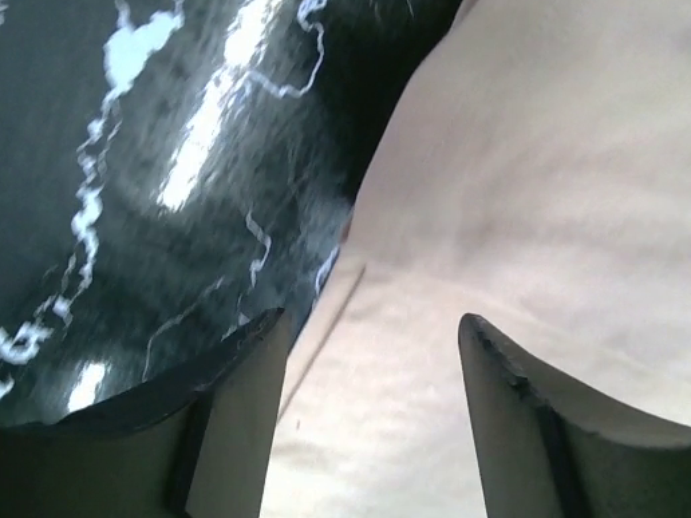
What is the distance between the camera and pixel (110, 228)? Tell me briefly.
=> The camera's distance to pixel (110, 228) comes out to 17.4 cm.
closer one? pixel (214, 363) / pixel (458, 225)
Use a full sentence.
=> Of pixel (214, 363) and pixel (458, 225), nearest the camera position is pixel (214, 363).
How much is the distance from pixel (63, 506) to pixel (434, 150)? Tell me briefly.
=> Pixel (63, 506) and pixel (434, 150) are 12.6 cm apart.
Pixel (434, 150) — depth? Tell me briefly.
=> The camera depth at pixel (434, 150) is 15.2 cm.
